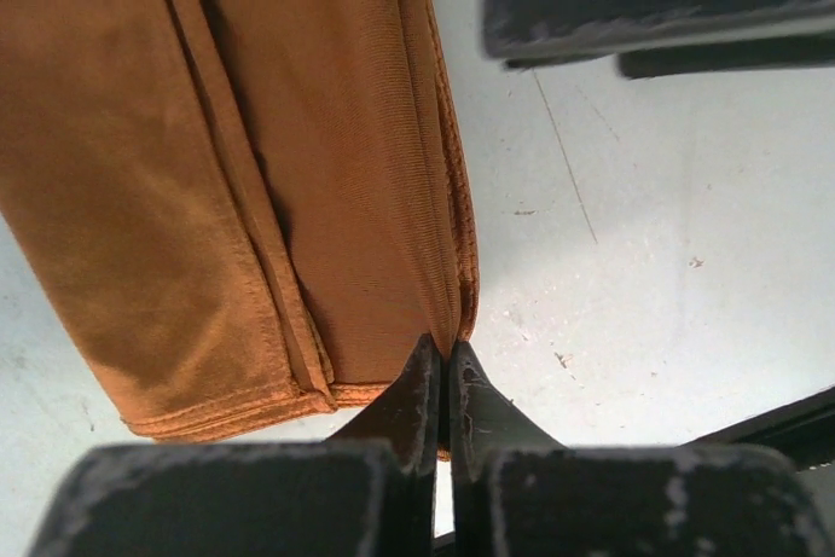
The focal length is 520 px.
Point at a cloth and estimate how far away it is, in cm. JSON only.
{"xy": [212, 141], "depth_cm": 16.7}
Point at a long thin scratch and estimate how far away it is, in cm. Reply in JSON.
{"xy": [578, 198], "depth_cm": 17.4}
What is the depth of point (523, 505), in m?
0.032
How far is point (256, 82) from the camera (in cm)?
16.1
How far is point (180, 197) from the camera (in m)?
0.173
